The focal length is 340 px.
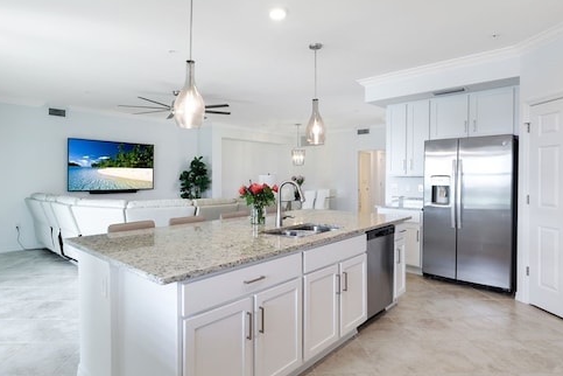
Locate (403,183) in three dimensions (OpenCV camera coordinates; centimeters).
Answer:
(188, -7, 556)

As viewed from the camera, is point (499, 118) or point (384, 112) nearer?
point (499, 118)

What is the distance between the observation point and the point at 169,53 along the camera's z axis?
11.7 ft

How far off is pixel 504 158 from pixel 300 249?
9.94 feet

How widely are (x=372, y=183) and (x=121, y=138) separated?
6.38 meters

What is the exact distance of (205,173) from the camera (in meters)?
7.96

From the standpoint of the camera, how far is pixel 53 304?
10.7 ft

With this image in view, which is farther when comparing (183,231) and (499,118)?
(499,118)

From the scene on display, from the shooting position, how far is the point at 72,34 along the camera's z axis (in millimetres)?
3024

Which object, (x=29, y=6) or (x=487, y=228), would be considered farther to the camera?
(x=487, y=228)

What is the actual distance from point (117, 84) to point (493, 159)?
16.0 feet

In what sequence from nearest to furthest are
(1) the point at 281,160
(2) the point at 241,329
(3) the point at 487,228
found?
(2) the point at 241,329 → (3) the point at 487,228 → (1) the point at 281,160

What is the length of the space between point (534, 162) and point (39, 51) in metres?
5.22

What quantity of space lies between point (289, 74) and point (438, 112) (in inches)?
78.9

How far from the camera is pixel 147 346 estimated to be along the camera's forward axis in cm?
158

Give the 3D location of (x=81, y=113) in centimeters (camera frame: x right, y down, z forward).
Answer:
(-391, -144, 631)

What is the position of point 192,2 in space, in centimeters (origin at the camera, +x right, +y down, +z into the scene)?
(-69, -142, 256)

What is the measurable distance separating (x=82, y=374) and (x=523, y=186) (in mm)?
4276

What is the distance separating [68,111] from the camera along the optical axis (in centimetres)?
614

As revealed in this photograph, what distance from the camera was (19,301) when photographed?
3.28 meters

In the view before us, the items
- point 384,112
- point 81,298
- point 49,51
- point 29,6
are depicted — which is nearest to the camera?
point 81,298

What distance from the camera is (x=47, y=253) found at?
210 inches

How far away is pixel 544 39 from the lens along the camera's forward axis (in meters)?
3.48
